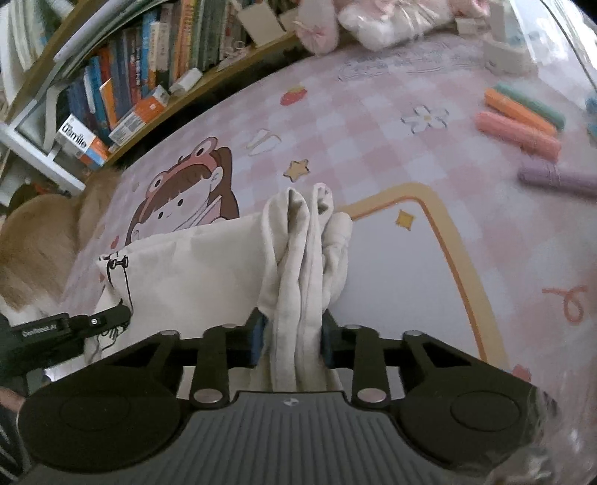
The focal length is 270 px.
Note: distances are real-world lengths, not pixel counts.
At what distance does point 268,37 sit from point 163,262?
1.255 ft

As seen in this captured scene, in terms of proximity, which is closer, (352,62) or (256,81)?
(352,62)

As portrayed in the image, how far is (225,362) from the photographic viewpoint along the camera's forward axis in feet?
0.23

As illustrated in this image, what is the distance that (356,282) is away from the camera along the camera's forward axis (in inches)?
6.84

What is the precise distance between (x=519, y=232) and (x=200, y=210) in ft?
0.94

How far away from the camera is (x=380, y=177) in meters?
0.20

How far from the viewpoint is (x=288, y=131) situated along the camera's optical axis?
0.28m

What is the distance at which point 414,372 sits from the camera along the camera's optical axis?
0.221 feet

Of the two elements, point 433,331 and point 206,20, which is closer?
point 433,331

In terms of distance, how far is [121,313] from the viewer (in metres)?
0.21

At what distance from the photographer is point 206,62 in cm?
40.6

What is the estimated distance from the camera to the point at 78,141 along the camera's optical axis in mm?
431

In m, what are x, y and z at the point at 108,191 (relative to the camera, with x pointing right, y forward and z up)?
(-0.355, 0.462, 0.121)

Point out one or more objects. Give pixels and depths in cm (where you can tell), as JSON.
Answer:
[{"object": "pink checked mat", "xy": [373, 123], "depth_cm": 22.6}, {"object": "low bookshelf", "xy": [205, 81], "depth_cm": 40.0}, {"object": "tan furry animal", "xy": [34, 243]}, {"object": "cream garment", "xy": [194, 269], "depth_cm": 18.6}]

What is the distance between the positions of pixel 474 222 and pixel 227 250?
6.36 inches

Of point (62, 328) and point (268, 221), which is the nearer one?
point (268, 221)

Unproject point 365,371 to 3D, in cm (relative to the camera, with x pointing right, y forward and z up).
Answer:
(2.0, 6.5, -3.0)

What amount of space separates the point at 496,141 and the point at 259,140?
23.8 centimetres
